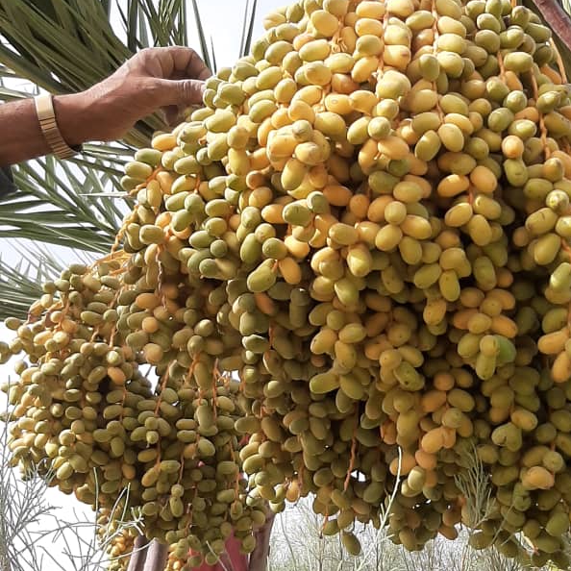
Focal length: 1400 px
> What is the depth value of the wristband? In inches, please.
51.3 in.
> How far is the surface at <276, 211> to the wristband located at <51, 127>? In inches, please.
14.9 in.
> Checking: how far is the surface at <454, 170> from my camera right now? In inches, please.
39.6 in.
> What's the camera depth reading for the surface at <359, 507>? In inches, please.
42.3 in.
> Please report the distance between the lens and the surface at <276, 211>. In inches, please.
40.0 in.
> Tell me the distance between the camera and the surface at <415, 134>. In inches, please.
39.4 in.
